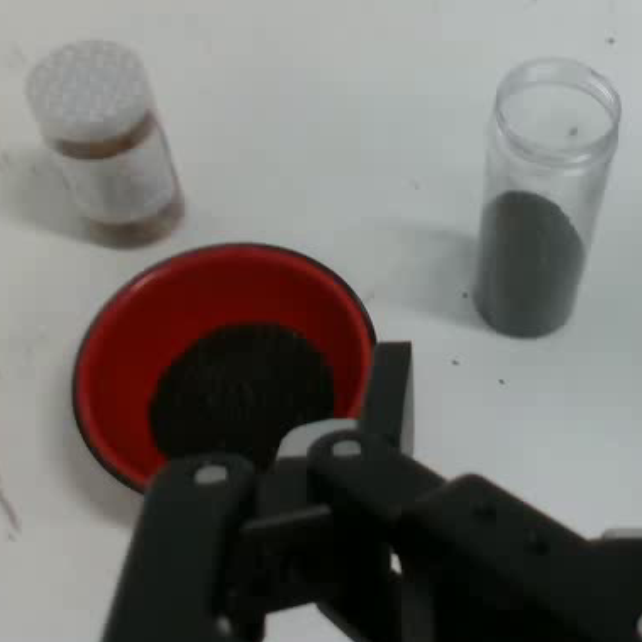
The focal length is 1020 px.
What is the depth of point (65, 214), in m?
0.660
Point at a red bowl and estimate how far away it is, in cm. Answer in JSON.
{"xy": [204, 290], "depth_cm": 58.5}
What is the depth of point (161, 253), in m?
0.647
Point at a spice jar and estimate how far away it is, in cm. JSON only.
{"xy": [90, 95], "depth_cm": 56.3}
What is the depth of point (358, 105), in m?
0.727
